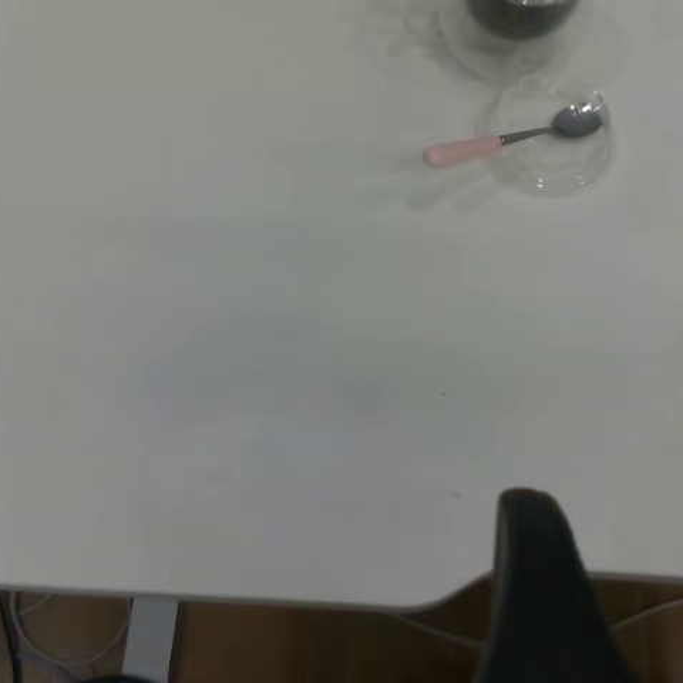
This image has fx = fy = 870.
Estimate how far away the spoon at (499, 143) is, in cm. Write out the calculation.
True size ~ 11.9 cm
Edge pixels: (428, 165), (599, 114)
Size in pixels = sqrt((599 - 428)**2 + (165 - 114)**2) = 178 px
Depth = focal length * true size / size in pixels = 870 * 11.9 / 178 = 58.2 cm
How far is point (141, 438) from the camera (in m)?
0.474
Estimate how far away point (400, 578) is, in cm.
45.1
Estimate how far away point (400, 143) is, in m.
0.562
